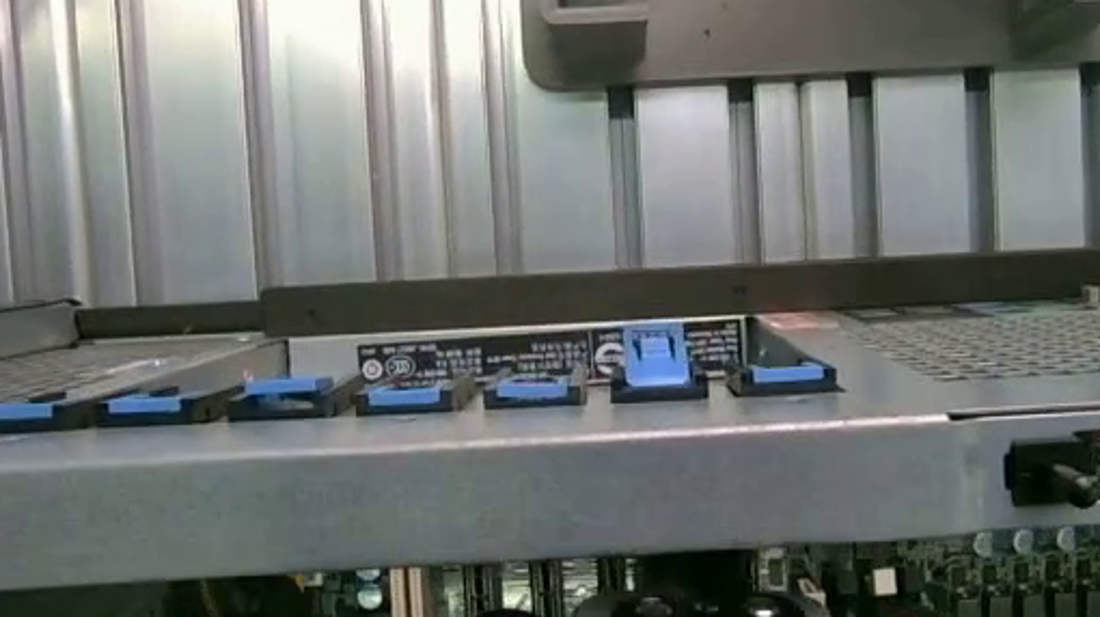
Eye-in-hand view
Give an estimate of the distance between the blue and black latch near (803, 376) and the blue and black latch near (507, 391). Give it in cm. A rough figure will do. 5 centimetres.
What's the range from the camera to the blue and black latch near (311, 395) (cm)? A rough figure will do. 13 centimetres.
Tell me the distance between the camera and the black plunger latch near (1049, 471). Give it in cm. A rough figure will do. 11 centimetres.
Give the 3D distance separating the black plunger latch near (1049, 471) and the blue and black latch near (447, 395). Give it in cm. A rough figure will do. 9 centimetres.
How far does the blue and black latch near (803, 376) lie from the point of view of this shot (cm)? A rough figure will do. 13 centimetres.
